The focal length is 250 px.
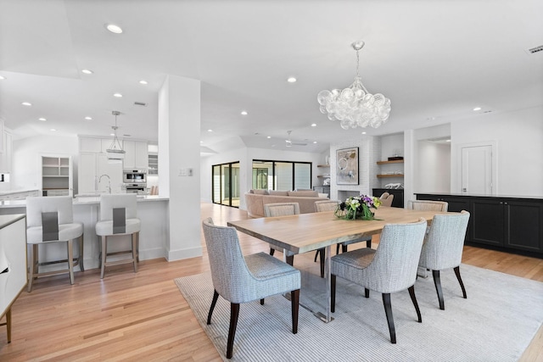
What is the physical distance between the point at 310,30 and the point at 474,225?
440 centimetres

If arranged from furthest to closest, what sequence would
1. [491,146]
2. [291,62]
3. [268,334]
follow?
[491,146], [291,62], [268,334]

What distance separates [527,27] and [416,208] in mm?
2272

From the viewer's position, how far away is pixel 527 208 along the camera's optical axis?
3.84 m

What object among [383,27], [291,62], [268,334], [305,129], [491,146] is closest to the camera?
[268,334]

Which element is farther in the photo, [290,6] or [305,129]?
[305,129]

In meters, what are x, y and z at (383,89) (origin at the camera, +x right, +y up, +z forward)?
(1.83, 1.49, 4.03)

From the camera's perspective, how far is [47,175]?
727cm

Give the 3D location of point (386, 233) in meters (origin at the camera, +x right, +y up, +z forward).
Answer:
(0.82, -0.37, 1.75)

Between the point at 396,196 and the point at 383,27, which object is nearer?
the point at 383,27

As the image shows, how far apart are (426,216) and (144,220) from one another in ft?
12.2

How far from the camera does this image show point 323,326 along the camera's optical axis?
197cm

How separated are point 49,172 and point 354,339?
9.16 m

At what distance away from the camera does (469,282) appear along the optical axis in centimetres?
283

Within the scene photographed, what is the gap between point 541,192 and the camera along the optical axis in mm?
4953

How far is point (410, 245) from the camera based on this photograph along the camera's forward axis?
180cm

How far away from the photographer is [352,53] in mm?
2854

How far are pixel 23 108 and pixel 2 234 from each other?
4.99 metres

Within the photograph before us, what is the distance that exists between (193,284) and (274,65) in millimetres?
2826

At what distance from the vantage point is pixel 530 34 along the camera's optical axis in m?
2.46

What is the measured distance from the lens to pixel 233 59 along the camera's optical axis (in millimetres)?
3004

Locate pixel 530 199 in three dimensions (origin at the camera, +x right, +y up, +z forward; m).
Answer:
(3.98, -0.29, 3.79)

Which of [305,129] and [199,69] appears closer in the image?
[199,69]
